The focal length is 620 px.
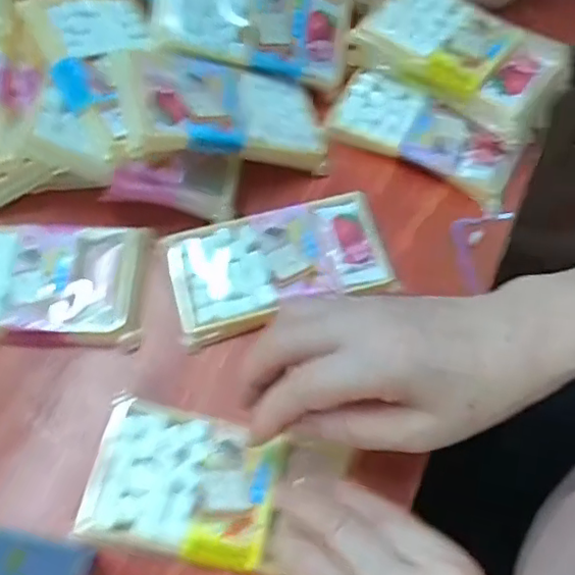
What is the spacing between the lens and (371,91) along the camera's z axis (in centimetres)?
44.8

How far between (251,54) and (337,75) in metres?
0.07

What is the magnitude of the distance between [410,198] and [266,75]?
0.424ft

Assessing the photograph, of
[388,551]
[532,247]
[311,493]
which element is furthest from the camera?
[532,247]

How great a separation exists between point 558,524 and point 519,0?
398 millimetres

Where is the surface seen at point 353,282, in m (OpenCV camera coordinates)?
(0.040, -0.003, 0.376)

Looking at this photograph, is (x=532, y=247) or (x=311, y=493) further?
(x=532, y=247)

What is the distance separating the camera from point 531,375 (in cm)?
27.7

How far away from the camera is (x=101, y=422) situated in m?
0.34

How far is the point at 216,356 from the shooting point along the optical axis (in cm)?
36.2

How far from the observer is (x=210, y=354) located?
0.36 meters

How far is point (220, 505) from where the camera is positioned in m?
0.32

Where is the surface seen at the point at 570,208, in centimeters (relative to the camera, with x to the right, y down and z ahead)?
(33.6, -9.4, 73.1)

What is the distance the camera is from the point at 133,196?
384 mm

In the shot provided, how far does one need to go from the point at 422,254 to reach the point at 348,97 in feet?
0.43

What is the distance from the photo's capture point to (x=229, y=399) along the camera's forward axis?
353 millimetres

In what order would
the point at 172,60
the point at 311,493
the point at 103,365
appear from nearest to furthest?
1. the point at 311,493
2. the point at 103,365
3. the point at 172,60

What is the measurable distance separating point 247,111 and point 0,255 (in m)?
0.18

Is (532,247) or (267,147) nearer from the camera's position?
(267,147)

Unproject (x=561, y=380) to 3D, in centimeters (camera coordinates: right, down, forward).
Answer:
(12.6, 4.3, 28.3)

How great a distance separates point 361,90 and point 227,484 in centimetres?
29.3

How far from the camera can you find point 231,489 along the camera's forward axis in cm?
31.8
